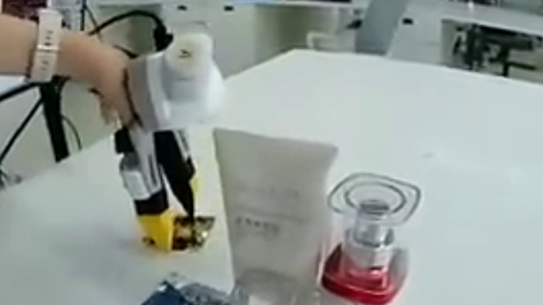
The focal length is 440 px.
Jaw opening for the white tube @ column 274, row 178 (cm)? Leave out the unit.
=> 5.2
